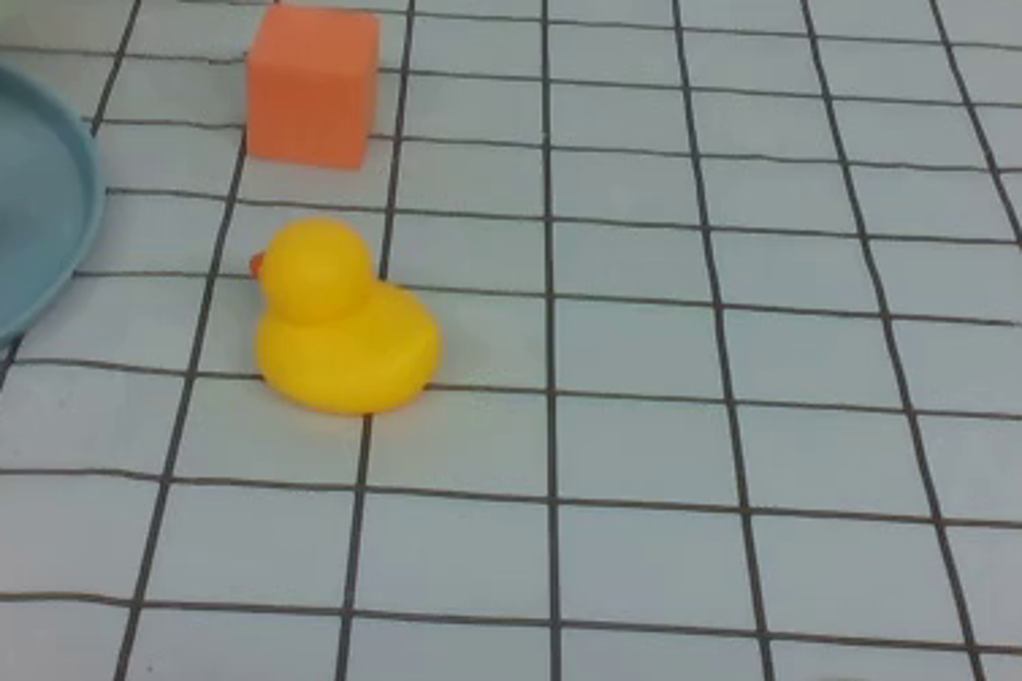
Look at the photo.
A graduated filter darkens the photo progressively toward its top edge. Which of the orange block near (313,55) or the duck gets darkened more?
the orange block
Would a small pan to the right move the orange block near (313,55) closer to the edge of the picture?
yes
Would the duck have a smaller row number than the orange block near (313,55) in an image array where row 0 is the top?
no
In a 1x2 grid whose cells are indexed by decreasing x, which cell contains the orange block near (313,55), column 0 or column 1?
column 1
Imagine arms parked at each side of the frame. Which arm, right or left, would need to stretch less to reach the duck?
left
